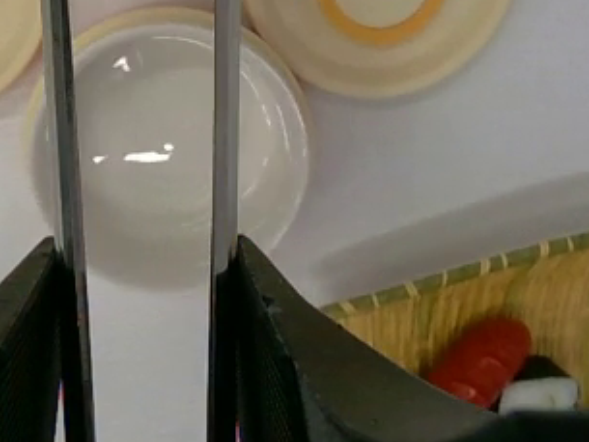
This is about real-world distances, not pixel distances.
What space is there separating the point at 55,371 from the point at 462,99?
272 mm

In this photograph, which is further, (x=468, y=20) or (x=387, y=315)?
(x=387, y=315)

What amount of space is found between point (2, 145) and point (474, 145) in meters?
0.21

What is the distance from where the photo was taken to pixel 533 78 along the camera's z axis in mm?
355

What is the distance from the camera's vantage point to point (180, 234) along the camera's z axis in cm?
33.4

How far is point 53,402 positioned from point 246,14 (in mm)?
226

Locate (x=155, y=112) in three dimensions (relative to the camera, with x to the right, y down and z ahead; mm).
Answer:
(-60, -47, 322)

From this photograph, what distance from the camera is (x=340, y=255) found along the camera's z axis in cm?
37.1

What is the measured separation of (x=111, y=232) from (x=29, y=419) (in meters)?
0.23

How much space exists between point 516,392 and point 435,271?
64 millimetres

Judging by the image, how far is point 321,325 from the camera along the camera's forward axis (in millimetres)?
103

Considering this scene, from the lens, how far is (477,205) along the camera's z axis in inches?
14.73

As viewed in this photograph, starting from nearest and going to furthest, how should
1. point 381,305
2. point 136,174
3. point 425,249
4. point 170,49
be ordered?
point 170,49
point 136,174
point 381,305
point 425,249

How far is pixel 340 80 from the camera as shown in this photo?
32.2 cm

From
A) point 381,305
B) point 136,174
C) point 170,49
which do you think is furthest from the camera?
point 381,305

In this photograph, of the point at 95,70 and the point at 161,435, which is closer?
the point at 95,70

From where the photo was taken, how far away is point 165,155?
327 millimetres

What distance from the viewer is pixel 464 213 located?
1.228ft

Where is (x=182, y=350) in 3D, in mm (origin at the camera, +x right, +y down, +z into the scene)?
(-56, 63, 376)

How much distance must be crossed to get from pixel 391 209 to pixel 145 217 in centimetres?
11.5

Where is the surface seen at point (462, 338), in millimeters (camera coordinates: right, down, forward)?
(75, 53, 372)

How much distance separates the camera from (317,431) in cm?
7.2
